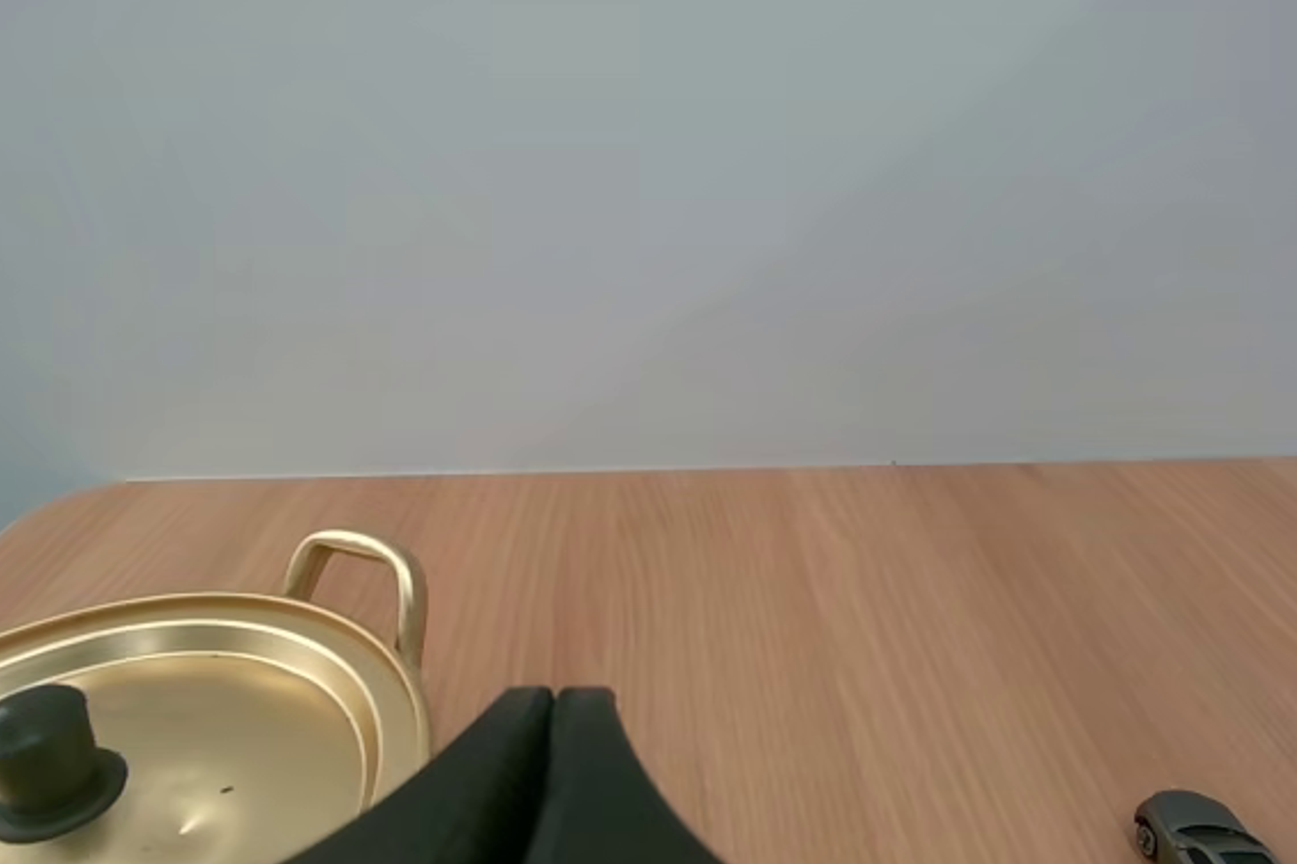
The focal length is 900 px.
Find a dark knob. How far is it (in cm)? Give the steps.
Pixel: (42, 755)
Opposite edges: (6, 697), (73, 830)
Size in the image = sqrt((73 - 6)^2 + (830 - 697)^2) = 149 px
Actual size: about 3.3 cm
Distance from the camera = focal length * actual size / size in the image = 900 * 3.3 / 149 = 19.9 cm
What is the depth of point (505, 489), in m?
0.489
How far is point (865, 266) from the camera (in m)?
0.452
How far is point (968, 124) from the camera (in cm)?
41.8
